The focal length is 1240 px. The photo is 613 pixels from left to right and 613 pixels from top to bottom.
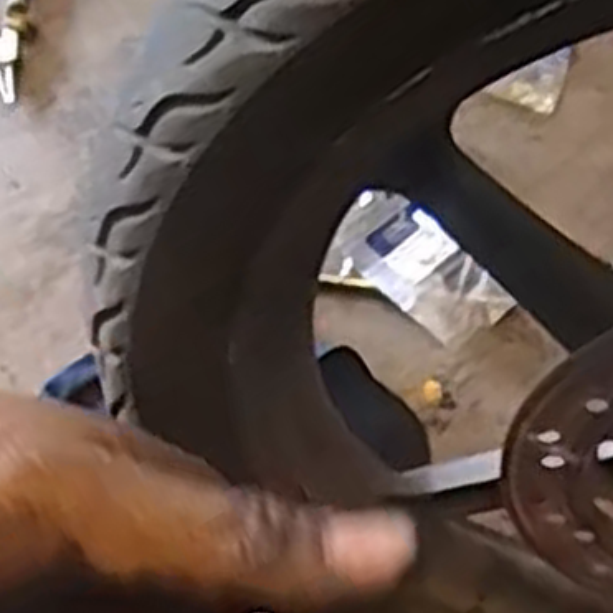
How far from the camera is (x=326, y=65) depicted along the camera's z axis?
33.1 centimetres

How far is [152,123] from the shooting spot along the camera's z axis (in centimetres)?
36.7

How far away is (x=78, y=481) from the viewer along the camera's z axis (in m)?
0.195

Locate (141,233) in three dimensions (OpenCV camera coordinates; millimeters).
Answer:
(-50, -22, 386)

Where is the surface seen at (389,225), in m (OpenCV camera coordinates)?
(0.053, -0.051, 0.786)

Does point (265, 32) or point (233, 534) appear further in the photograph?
point (265, 32)

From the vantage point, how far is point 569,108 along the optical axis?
80.6 cm

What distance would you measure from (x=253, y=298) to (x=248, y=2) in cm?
11.3

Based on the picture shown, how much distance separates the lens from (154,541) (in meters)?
0.195

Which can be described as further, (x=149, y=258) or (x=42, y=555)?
(x=149, y=258)

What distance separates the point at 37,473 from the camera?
19.4 centimetres

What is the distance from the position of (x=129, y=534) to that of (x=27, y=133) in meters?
0.721

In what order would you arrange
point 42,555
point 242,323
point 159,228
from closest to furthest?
1. point 42,555
2. point 159,228
3. point 242,323

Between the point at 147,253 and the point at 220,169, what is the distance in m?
0.044

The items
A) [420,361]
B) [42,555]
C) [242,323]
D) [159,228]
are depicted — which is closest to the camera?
[42,555]

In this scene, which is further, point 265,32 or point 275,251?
point 275,251

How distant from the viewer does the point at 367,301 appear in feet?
2.533

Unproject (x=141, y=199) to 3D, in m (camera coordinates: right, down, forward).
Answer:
(-0.049, -0.032, 0.379)

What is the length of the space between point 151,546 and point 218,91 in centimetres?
17.9

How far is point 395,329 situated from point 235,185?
40.3 centimetres

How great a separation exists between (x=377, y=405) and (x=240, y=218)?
407 mm

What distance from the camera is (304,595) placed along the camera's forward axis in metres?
0.197

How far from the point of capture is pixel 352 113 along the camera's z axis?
0.349 meters
